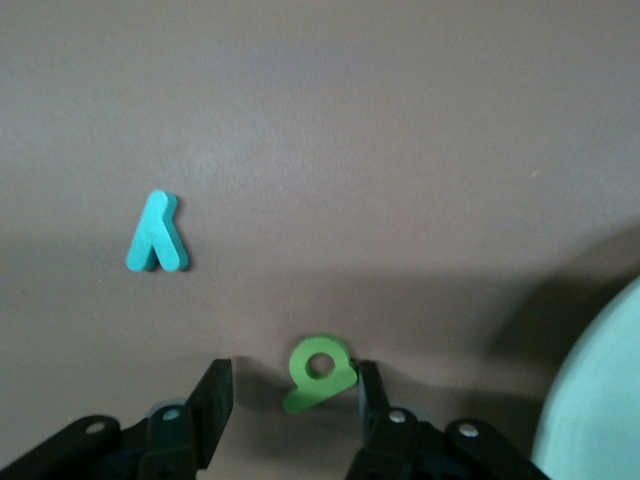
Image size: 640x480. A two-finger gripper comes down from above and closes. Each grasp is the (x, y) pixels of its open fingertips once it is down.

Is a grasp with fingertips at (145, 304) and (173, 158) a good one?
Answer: Yes

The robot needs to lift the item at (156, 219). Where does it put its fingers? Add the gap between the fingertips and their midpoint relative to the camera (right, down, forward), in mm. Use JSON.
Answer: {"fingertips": [[133, 297], [191, 171]], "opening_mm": 60, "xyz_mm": [-68, -3, 163]}

